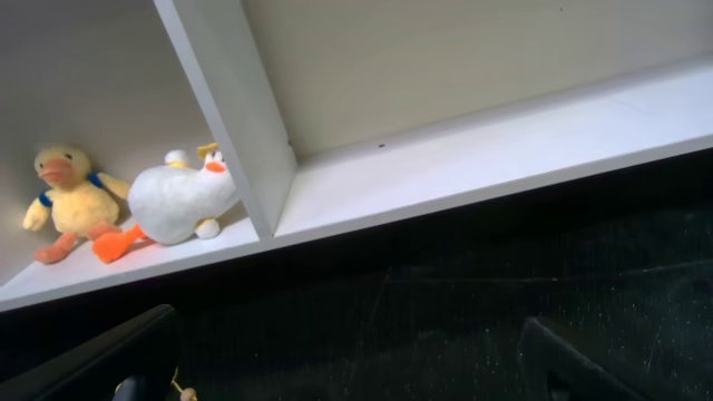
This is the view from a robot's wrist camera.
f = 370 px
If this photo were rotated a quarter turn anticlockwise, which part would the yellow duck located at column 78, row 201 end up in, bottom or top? Bottom
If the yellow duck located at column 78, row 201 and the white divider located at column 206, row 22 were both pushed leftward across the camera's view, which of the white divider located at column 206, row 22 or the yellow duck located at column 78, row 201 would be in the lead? The yellow duck
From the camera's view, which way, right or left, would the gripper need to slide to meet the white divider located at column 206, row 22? Left
